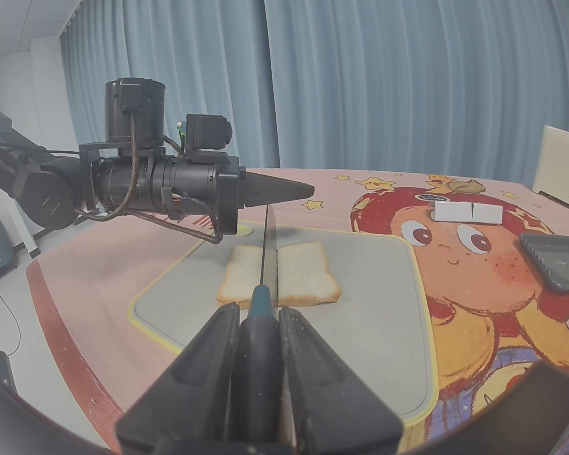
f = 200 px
the spot at pixel 340,293 observed depth	164 mm.
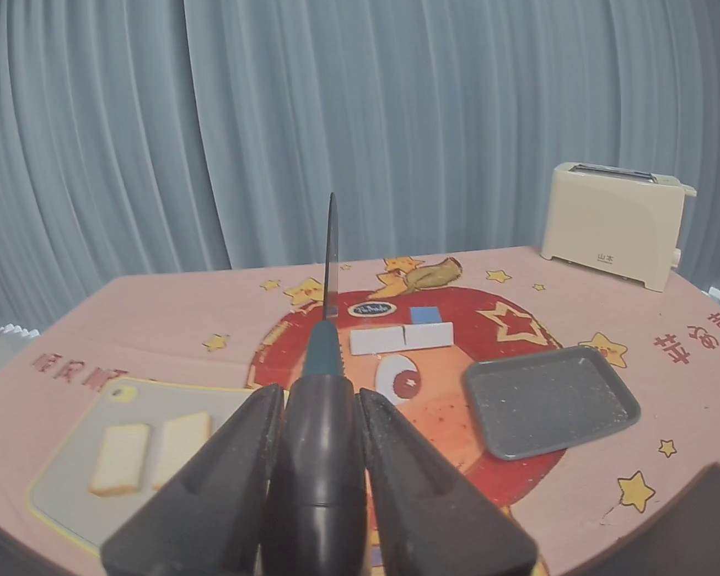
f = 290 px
the spot at pixel 567,298 observed depth	379 mm.
